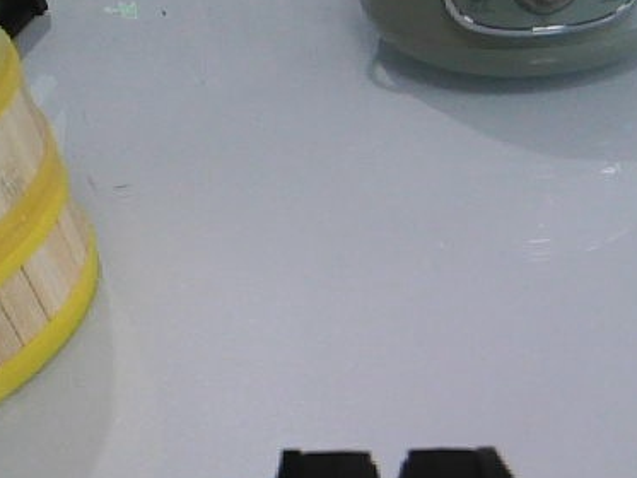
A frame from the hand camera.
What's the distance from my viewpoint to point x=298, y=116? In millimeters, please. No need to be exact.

Roughly 588 mm

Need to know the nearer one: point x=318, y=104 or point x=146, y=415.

Point x=146, y=415

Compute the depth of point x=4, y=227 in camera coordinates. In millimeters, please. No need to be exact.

Roughly 392 mm

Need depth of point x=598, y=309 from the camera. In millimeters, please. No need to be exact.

Roughly 395 mm

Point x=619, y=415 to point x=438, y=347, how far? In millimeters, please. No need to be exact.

Roughly 88 mm

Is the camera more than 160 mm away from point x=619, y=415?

Yes

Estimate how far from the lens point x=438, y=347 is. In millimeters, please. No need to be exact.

Roughly 392 mm

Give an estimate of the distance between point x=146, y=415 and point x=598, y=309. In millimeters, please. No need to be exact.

Roughly 219 mm

